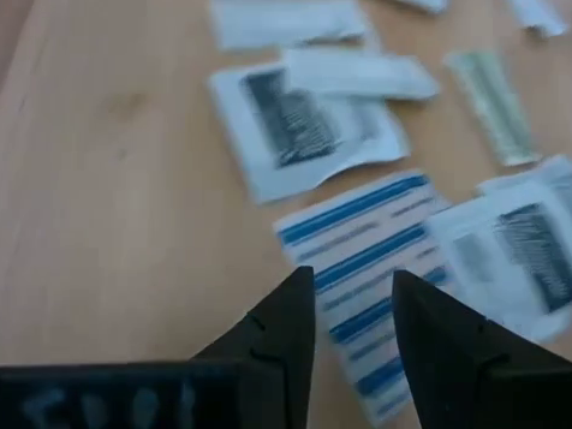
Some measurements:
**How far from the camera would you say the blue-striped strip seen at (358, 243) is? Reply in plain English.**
Around 4.9 inches.

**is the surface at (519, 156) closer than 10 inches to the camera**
Yes.

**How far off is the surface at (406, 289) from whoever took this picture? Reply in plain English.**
That's 3.6 inches.

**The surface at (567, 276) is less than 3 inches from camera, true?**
No.

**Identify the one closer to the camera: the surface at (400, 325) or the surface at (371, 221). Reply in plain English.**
It looks like the surface at (400, 325) is nearer.

